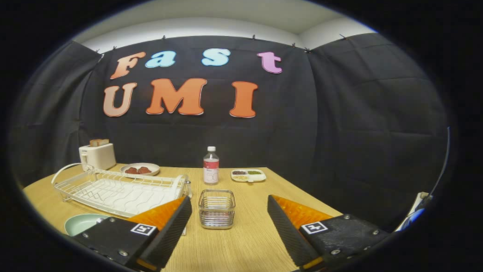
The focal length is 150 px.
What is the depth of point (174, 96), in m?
0.802
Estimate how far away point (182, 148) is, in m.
0.841
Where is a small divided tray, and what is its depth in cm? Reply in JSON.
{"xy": [248, 175], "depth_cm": 68.4}
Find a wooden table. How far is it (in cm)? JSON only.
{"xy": [248, 247], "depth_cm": 23.9}
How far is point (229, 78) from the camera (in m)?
0.818
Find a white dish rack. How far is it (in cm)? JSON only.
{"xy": [121, 191], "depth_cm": 41.9}
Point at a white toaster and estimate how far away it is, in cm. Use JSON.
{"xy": [97, 155], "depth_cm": 54.7}
